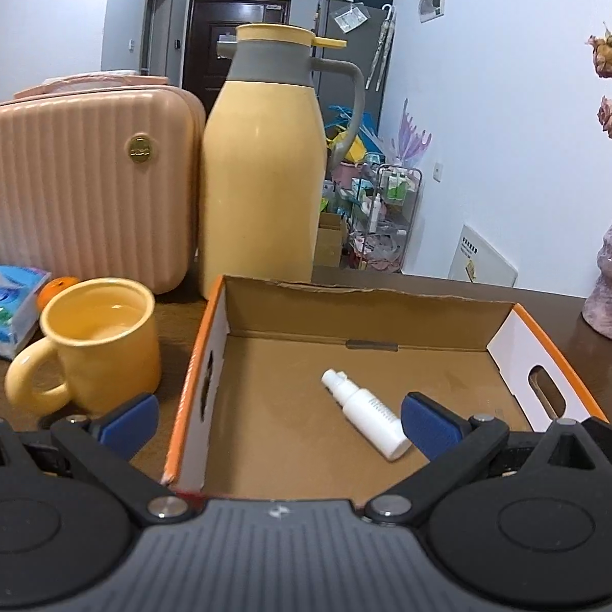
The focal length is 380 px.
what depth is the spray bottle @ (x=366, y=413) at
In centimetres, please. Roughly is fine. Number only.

28

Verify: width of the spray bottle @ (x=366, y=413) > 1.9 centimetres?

yep

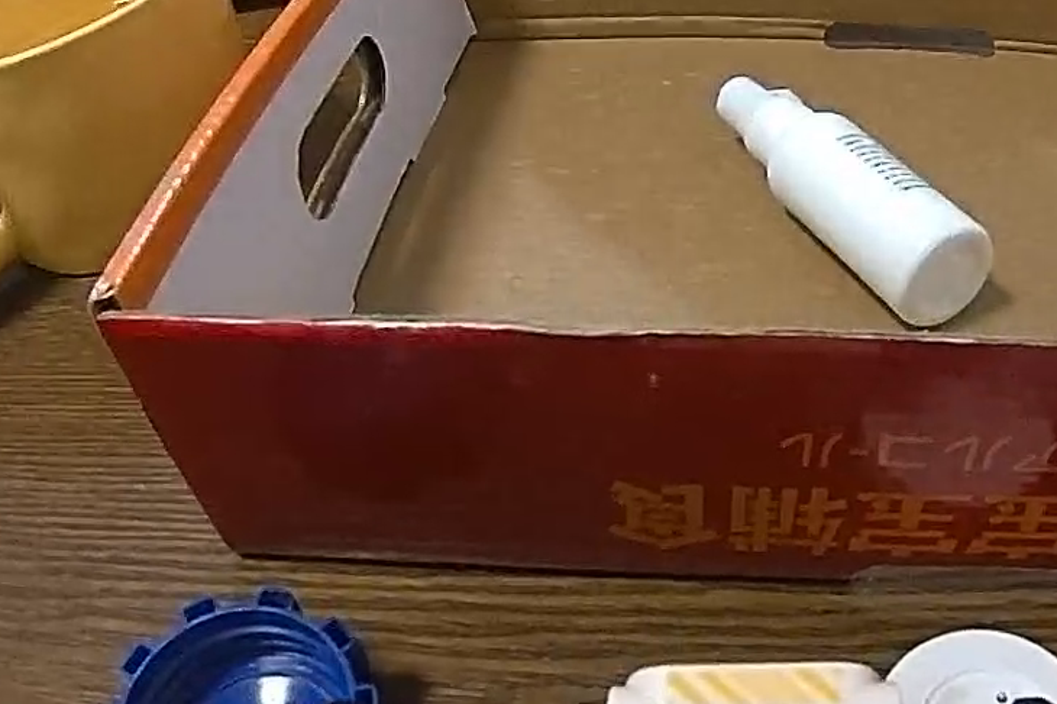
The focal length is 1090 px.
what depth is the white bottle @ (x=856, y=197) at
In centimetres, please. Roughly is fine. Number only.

25

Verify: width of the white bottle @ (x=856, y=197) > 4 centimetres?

nope

